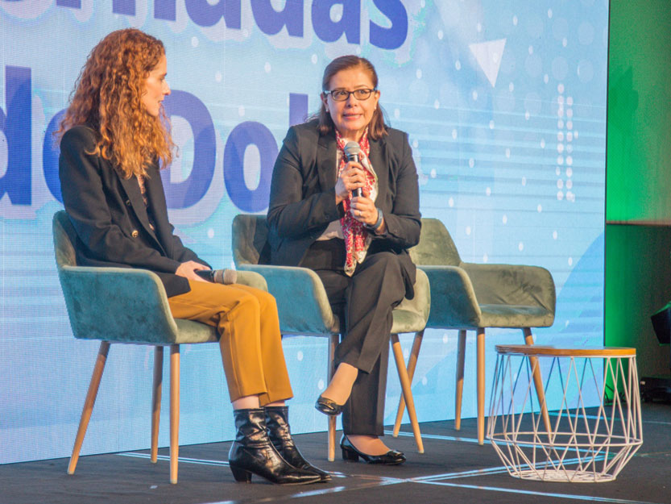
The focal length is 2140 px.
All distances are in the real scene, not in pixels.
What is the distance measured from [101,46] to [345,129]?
102cm

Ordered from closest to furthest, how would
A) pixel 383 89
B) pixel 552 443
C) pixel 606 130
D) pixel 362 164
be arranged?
pixel 552 443
pixel 362 164
pixel 383 89
pixel 606 130

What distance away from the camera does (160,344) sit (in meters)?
5.88

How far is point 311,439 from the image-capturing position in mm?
7937

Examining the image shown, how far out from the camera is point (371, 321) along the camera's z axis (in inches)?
250

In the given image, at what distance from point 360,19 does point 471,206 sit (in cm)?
120

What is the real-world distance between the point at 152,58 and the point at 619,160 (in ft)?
17.0

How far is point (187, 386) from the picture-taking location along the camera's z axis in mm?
7710

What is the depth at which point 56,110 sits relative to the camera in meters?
6.90

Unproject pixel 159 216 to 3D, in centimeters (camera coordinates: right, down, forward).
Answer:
(-52, -10, 630)

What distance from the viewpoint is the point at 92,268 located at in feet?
19.4

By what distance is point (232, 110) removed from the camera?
25.7ft

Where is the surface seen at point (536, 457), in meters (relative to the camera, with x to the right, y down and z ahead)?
(0.66, 0.67, 7.02)

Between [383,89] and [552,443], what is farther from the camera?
[383,89]

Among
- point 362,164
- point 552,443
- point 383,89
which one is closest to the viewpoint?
point 552,443

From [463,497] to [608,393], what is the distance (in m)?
6.00

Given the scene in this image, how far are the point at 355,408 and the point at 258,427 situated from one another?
1.04 meters

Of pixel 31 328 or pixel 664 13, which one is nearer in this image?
pixel 31 328

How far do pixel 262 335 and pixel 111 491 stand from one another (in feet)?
2.11

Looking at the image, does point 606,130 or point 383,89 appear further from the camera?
point 606,130

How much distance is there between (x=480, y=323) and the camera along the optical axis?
7764 mm

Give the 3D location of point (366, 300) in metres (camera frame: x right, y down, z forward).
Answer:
(0.09, 0.15, 6.41)

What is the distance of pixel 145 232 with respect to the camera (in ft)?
20.3
